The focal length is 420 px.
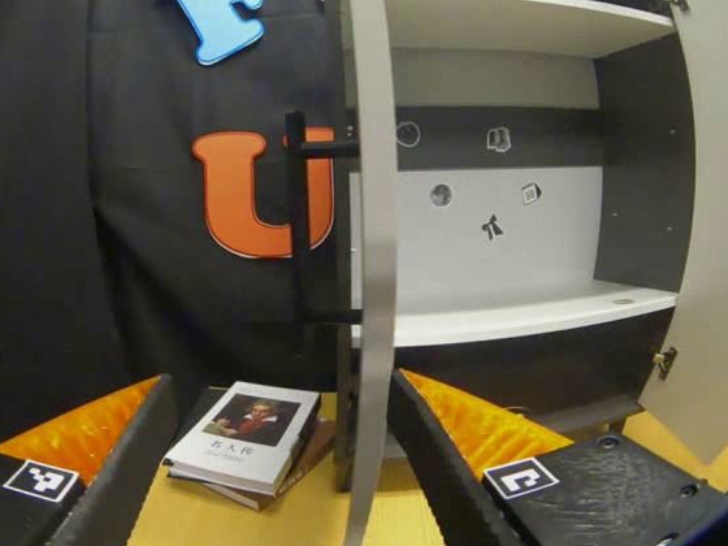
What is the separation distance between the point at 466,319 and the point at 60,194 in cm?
76.8

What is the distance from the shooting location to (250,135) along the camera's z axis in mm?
778

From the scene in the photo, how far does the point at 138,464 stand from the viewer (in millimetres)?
99

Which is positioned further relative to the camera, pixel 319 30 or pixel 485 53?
pixel 319 30

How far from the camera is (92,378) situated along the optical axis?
0.767 m

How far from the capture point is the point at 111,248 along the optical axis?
805 millimetres

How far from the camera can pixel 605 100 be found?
619mm

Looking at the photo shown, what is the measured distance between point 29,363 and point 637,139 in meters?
1.189

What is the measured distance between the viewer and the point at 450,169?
0.675m

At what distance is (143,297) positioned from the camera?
2.817ft

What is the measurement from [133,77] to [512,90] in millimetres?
769

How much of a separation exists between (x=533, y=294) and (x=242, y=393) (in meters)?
0.567

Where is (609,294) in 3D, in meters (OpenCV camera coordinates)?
(0.401, 0.057, 0.598)

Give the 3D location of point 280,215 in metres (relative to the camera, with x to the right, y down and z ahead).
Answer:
(-0.172, -0.134, 0.835)

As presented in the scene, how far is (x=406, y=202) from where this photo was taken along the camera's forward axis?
69.1 centimetres

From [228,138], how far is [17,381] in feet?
2.366

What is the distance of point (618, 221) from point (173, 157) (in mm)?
890

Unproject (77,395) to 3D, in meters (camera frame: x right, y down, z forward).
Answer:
(-0.599, 0.342, 0.724)

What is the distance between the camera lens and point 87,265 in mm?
734

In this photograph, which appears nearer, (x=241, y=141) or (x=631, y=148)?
(x=631, y=148)

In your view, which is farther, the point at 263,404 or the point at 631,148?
the point at 263,404
